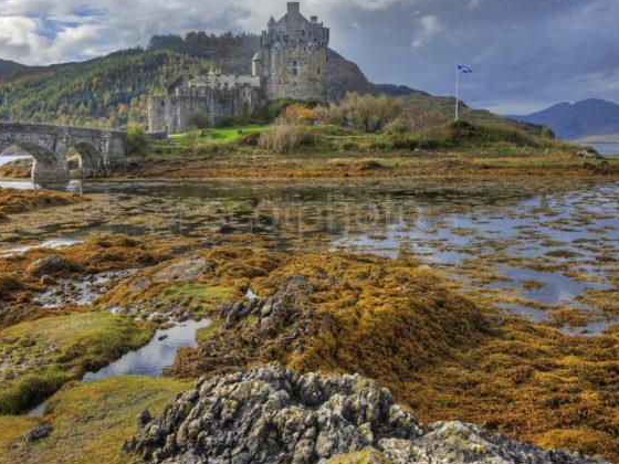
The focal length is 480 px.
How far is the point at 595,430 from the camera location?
6.54 metres

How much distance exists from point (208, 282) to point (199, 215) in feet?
52.0

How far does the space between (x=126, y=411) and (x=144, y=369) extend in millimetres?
2217

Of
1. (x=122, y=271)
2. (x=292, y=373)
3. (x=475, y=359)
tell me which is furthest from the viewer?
(x=122, y=271)

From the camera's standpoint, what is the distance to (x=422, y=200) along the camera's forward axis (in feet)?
113

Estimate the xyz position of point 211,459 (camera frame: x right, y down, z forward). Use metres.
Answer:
(-0.97, 2.24, 4.80)

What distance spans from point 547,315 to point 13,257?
58.4 ft

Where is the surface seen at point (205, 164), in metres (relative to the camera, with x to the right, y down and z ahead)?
(-14.14, -9.25, 64.43)

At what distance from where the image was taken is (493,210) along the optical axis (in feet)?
95.7

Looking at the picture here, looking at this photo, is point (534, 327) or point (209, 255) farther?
point (209, 255)

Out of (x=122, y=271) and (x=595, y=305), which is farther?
(x=122, y=271)

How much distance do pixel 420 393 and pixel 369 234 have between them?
15.0m

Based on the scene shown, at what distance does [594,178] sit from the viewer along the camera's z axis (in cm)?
4767

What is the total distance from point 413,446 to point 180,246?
57.8 ft

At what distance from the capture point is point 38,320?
36.4ft

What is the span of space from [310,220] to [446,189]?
18894 mm

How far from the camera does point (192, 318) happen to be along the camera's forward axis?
1145 cm

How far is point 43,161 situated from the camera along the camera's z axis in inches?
2292

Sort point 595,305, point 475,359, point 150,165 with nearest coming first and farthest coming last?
point 475,359 < point 595,305 < point 150,165

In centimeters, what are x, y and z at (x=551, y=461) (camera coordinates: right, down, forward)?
(223, 211, 445)

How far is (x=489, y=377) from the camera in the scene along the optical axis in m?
8.30

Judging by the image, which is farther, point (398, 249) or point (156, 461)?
point (398, 249)

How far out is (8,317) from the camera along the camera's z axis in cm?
1155
